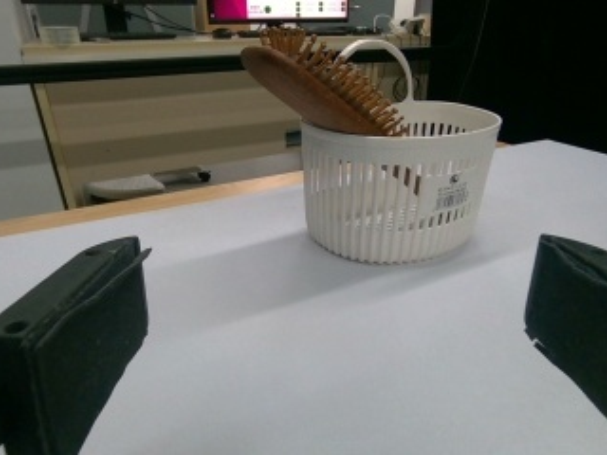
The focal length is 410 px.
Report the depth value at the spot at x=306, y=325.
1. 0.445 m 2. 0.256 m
2
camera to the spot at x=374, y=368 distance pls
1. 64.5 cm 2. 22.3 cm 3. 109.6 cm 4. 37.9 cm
2
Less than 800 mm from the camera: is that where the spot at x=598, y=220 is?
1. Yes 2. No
1
